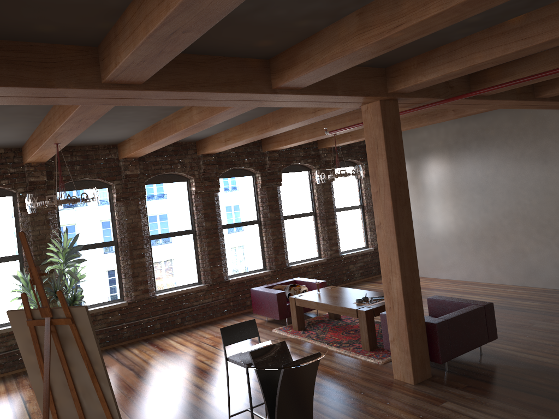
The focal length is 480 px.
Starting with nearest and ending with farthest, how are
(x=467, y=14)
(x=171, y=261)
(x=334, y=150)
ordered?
(x=467, y=14), (x=171, y=261), (x=334, y=150)

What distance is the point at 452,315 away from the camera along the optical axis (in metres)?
5.52

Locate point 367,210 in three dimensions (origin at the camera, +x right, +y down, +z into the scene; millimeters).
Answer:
(2116, 569, 11607)

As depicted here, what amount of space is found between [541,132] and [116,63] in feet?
25.3

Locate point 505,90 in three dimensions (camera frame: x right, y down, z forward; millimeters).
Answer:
(2710, -1164, 5806)

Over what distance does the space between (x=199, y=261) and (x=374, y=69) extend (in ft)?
18.1

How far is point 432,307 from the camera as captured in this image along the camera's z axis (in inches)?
252

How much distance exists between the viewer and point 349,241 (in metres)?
11.4

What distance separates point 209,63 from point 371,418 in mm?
3548

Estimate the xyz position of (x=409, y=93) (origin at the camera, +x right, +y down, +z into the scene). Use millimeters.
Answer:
(1428, -1028, 5306)

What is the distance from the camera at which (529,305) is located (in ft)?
25.0

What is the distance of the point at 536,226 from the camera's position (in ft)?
28.4

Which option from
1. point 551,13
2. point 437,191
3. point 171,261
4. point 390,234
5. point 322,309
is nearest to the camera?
point 551,13

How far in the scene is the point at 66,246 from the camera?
22.9ft

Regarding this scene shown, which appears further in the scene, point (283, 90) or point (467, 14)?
point (283, 90)

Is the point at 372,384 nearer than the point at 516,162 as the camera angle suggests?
Yes

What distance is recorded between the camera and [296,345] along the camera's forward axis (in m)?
4.05

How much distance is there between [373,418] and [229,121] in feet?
14.9

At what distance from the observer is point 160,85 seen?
3714 mm

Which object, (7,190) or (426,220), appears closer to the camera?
(7,190)

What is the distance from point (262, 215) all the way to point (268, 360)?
6.29 m

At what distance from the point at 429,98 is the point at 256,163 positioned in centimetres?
489

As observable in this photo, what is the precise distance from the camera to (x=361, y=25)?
3.33 metres
